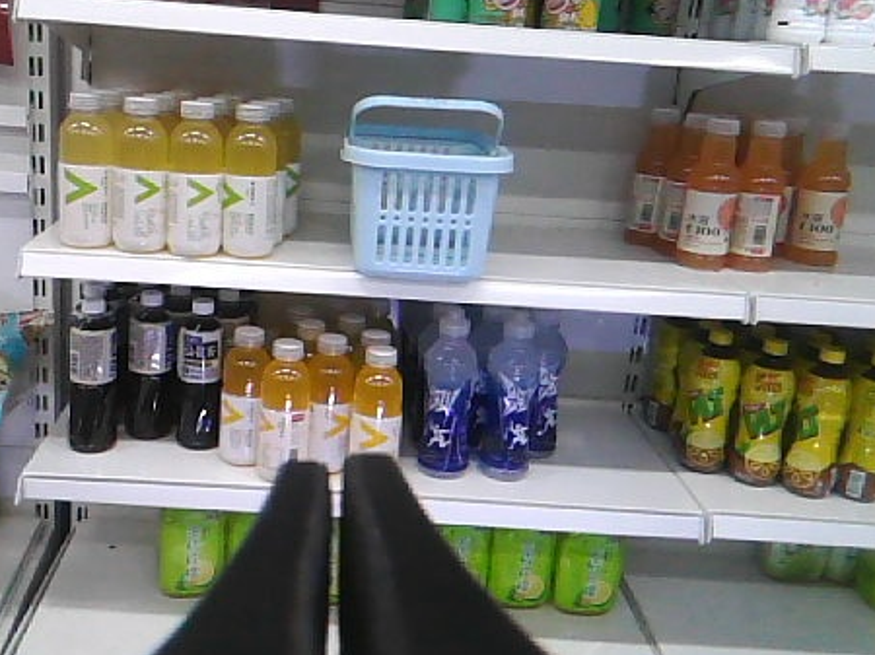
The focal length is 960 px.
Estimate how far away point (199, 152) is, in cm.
112.0
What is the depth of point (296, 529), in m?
0.095
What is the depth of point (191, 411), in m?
1.302
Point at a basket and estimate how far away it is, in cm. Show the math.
Pixel: (424, 193)
Endpoints: (351, 185), (498, 193)
Span in the image = sqrt((498 - 351)**2 + (193 - 185)**2) = 147 px
Actual span ~ 16.8 cm
Distance from the camera = focal length * actual span / span in the image = 960 * 16.8 / 147 = 109.7 cm
